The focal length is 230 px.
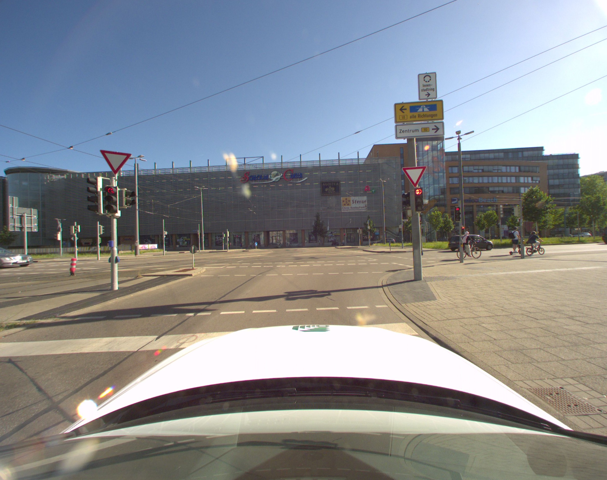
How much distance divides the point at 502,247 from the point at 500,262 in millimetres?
15533

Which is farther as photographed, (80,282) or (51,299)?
(80,282)

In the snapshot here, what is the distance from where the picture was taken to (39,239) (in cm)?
6692

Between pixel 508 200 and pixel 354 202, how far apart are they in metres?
47.2

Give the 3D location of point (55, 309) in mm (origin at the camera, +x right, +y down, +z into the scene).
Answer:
(-5688, 1567, 5122)

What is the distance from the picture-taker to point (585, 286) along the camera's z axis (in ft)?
18.9

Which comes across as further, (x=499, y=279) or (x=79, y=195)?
(x=79, y=195)

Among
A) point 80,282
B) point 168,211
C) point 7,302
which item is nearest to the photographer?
point 7,302

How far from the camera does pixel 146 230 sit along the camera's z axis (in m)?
65.2

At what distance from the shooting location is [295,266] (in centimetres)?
1249

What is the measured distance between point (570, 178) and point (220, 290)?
110828mm

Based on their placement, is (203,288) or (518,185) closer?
(203,288)

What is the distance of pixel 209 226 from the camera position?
64.4 meters

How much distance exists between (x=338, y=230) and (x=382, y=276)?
5412 centimetres

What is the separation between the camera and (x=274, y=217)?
63.3 metres

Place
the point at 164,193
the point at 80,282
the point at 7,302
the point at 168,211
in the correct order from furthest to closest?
the point at 164,193
the point at 168,211
the point at 80,282
the point at 7,302

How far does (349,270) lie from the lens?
432 inches

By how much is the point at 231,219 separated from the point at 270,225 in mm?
11146

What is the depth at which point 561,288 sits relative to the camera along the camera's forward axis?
5.67 meters

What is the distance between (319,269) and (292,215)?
52.5 metres

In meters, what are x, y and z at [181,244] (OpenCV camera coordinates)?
(-36.26, 1.54, 65.23)

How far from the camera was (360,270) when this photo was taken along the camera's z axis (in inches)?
433

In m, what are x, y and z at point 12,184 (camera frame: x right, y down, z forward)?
(-86.99, -15.60, 66.81)
